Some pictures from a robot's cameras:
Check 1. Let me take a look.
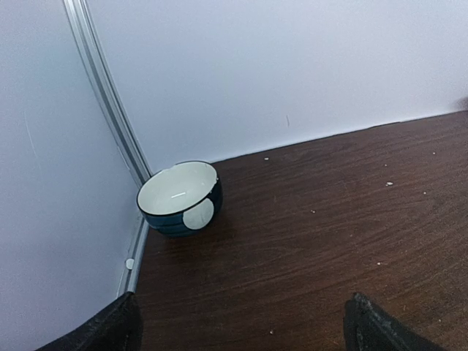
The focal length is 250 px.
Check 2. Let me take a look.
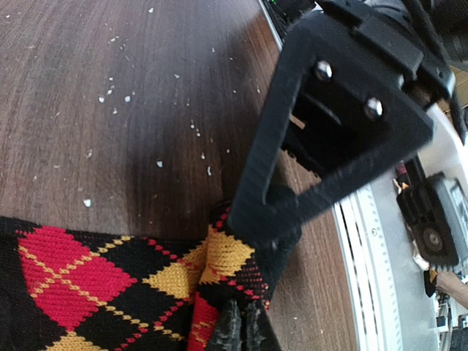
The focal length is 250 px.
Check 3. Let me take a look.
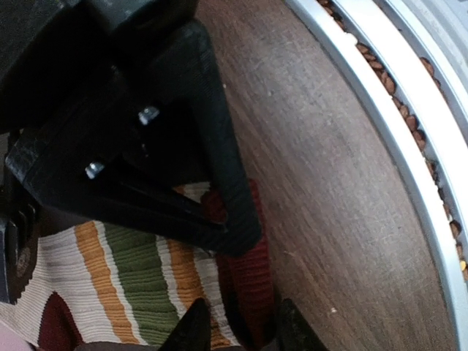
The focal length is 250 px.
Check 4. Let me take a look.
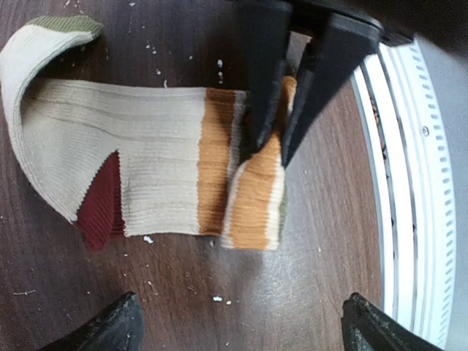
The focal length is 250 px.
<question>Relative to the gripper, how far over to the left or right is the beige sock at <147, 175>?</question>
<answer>0.049 m left, roughly.</answer>
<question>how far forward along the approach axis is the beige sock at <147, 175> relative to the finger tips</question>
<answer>About 0.046 m along the axis.</answer>
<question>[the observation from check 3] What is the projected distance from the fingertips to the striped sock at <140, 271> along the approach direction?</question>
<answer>About 0.023 m.</answer>
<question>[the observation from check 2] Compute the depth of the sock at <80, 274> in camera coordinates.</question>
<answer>Approximately 0.072 m.</answer>
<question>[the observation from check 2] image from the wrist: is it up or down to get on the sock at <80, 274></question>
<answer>Up, in its own frame.</answer>
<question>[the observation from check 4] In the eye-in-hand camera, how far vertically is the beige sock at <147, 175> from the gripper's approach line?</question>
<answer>Move 0.041 m up.</answer>
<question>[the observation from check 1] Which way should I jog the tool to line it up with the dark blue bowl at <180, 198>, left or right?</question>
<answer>Left, judging by the image.</answer>
